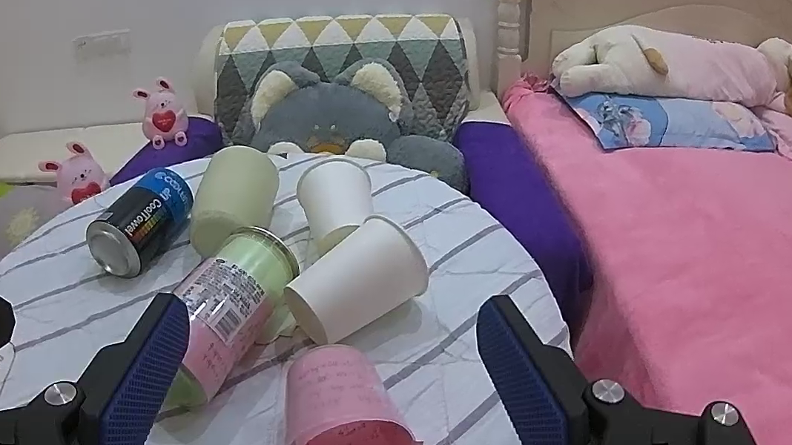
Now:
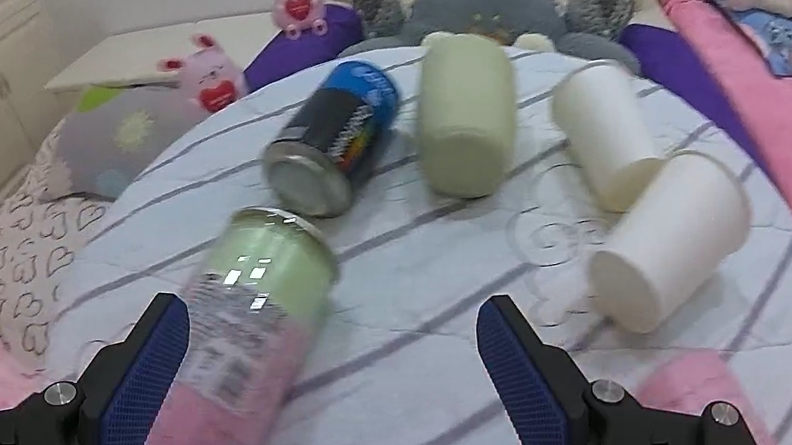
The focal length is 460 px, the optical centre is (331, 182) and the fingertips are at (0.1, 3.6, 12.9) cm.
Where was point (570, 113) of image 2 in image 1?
[305, 198]
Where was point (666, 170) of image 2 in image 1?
[354, 232]
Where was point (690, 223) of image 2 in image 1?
[355, 267]
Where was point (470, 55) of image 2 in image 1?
[233, 161]
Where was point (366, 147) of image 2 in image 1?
[156, 229]
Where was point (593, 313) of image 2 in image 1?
[297, 337]
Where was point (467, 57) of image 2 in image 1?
[230, 163]
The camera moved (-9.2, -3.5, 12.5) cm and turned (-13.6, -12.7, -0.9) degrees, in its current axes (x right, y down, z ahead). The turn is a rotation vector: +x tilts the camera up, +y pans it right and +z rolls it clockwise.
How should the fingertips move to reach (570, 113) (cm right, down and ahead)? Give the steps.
Same point in image 1: (305, 198)
Lens distortion: too large to triangulate
Estimated depth: about 28.0 cm
Right of the camera: about 16.3 cm
Down from the camera: about -4.7 cm
Offset = (right, down, depth) - fingertips = (16.3, -4.7, 28.0) - (0.1, 3.6, 12.9) = (16.2, -8.3, 15.1) cm
Would closing now pinch that exact spot? no
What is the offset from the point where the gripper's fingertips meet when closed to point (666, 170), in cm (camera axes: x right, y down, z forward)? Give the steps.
Same point in image 1: (354, 232)
Lens distortion: too large to triangulate
Estimated depth: about 20.4 cm
Right of the camera: about 18.5 cm
Down from the camera: about -0.6 cm
Offset = (right, down, depth) - fingertips = (18.5, -0.6, 20.4) - (0.1, 3.6, 12.9) = (18.4, -4.2, 7.5) cm
Would closing now pinch that exact spot? no
